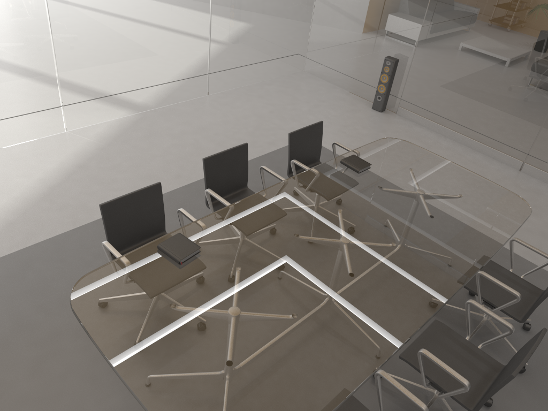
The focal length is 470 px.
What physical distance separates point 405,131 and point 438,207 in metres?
2.84

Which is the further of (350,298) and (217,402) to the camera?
(350,298)

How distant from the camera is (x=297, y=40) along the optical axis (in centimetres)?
685

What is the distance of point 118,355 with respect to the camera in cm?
208

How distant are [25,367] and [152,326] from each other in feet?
3.59

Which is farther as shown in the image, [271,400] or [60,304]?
[60,304]

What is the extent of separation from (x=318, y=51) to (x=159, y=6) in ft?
8.79

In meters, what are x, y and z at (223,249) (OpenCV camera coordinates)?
(-0.29, 0.25, 2.72)

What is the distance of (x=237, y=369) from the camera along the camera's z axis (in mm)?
2092

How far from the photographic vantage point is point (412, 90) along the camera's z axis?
6083 mm

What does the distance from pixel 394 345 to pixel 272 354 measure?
0.60 meters

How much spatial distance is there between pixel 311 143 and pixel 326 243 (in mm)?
1407

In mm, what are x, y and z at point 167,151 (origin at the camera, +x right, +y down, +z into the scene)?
(-1105, -562, 4912)

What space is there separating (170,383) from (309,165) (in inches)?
99.7

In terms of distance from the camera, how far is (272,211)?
3.07 m

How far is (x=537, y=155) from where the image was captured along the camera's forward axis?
17.3 feet

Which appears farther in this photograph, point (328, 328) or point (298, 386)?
point (328, 328)

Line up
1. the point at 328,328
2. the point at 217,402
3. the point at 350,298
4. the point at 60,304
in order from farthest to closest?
the point at 60,304 → the point at 350,298 → the point at 328,328 → the point at 217,402

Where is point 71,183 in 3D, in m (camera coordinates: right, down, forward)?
(-1.82, -0.20, 4.27)

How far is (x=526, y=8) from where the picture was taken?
4862 millimetres

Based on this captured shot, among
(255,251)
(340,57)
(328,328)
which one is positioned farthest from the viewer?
(340,57)

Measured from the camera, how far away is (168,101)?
5.74m

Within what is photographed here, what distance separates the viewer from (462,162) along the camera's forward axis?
5.48 m
